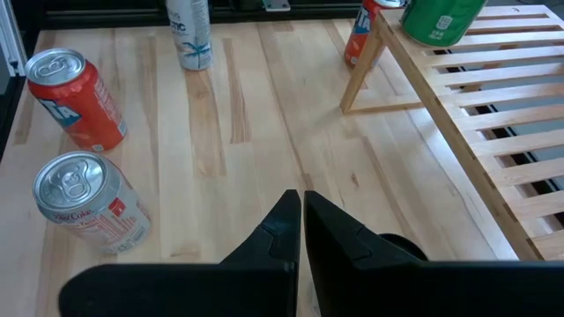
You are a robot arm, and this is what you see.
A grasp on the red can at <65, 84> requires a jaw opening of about 0.067 meters.
